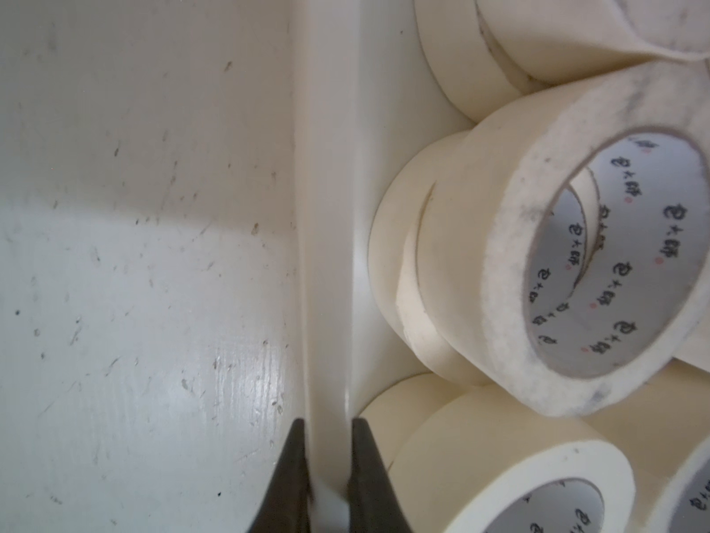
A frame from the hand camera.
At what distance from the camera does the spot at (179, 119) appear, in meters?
0.116
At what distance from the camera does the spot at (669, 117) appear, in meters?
0.098
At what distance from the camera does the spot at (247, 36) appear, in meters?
0.116
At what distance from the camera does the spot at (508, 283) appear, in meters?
0.094
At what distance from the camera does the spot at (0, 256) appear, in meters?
0.108
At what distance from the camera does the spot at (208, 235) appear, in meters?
0.131
